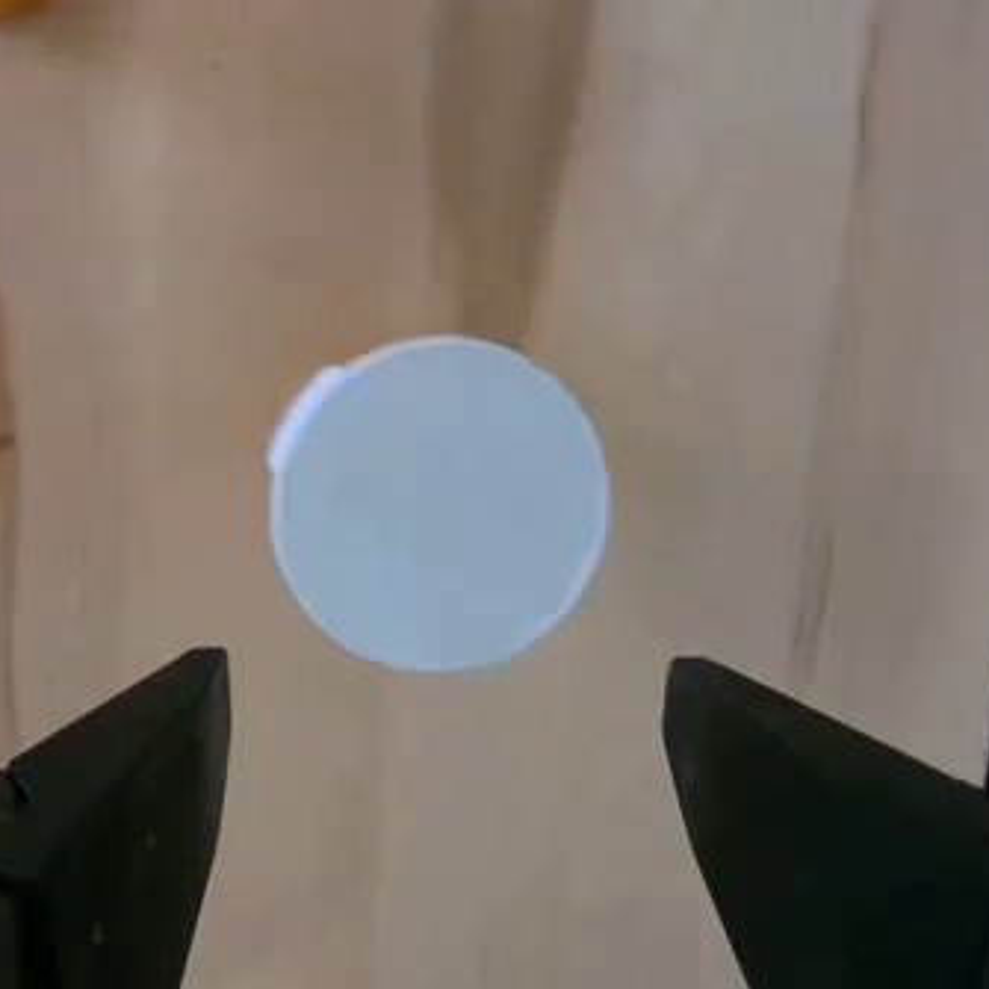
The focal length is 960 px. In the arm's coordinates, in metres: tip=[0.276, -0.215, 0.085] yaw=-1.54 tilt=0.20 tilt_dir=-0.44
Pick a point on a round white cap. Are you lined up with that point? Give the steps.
Round white cap: pixel (441, 506)
Where the gripper would land: (437, 657)
Offset right in the image: about 0.001 m
Offset up in the image: about 0.021 m
Image right, in the arm's axes = (cos(yaw), sin(yaw)) = (cos(-1.54), sin(-1.54)) = (0.031, -1.000)
Image up, in the arm's axes = (-sin(yaw), cos(yaw)) = (1.000, 0.031)
Move = offset right * image right + offset up * image up = 0.001 * (0.031, -1.000) + 0.021 * (1.000, 0.031) = (0.021, 0.000) m
New position = tip + move = (0.276, -0.215) + (0.021, 0.000) = (0.297, -0.215) m
Distance to move = sqrt(0.021^2 + 0.000^2) = 0.021 m
Lined up (within 0.02 m)? 0.021 >= 0.02, so no
